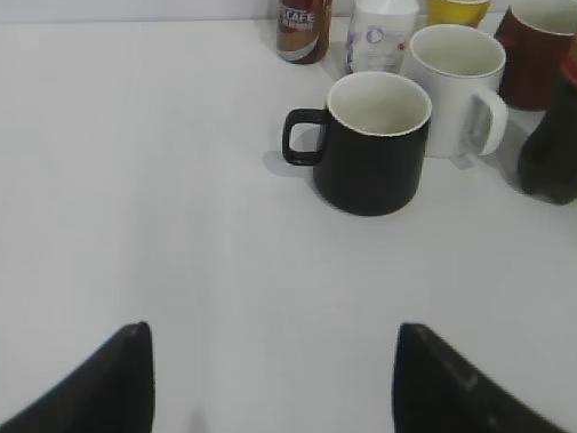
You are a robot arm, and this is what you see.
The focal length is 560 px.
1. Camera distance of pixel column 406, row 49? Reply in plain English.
The camera sees pixel column 406, row 49 at a depth of 54.6 cm.
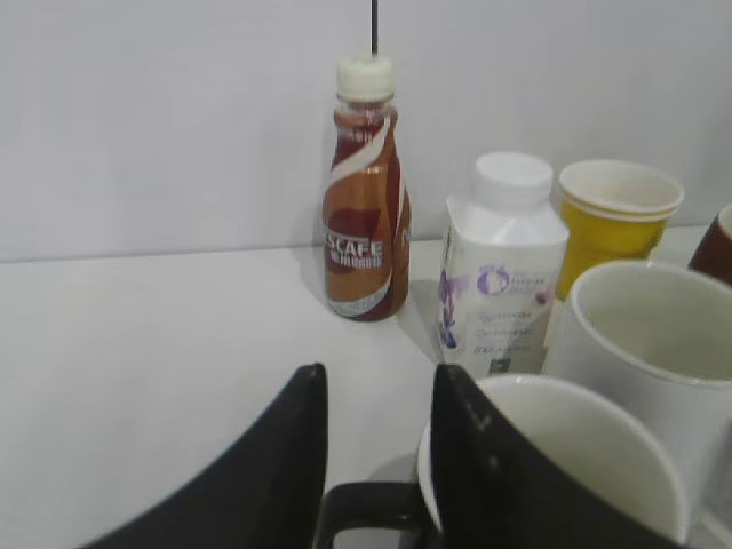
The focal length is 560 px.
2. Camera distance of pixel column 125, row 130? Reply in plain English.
The camera sees pixel column 125, row 130 at a depth of 39.0 cm.
